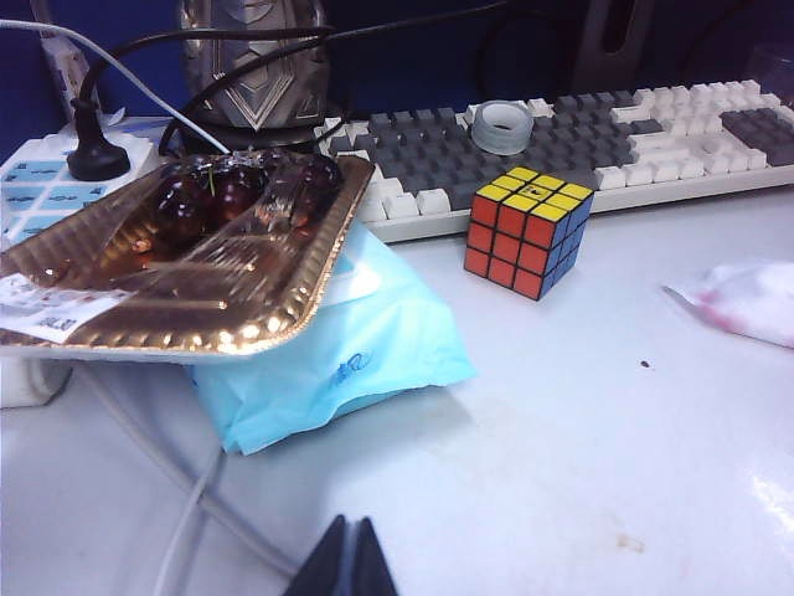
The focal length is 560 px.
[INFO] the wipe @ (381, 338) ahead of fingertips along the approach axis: 0.144m
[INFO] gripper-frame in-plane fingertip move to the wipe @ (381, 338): left by 0.004m / down by 0.056m
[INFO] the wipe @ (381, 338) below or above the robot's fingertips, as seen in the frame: above
